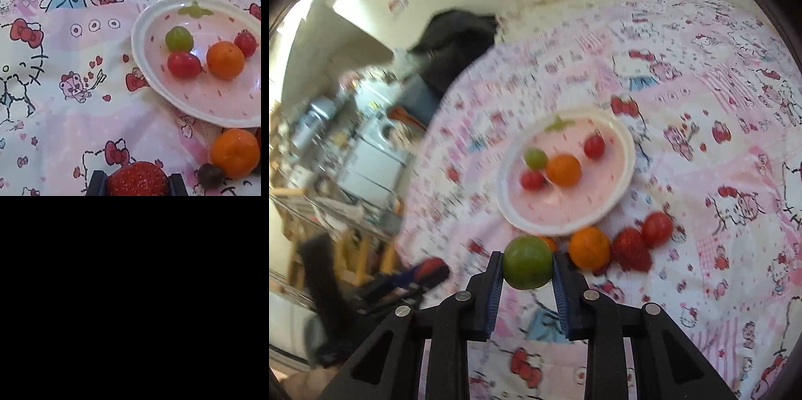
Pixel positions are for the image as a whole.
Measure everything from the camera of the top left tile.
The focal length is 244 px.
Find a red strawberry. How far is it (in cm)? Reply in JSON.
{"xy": [138, 194], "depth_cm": 10.1}
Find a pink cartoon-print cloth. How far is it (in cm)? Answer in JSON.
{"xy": [24, 100], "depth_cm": 22.2}
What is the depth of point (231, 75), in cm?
24.6
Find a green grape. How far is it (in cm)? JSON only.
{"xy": [178, 39], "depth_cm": 25.8}
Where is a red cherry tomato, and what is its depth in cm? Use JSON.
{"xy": [183, 65], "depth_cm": 24.4}
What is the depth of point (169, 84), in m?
0.248
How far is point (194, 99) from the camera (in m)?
0.243
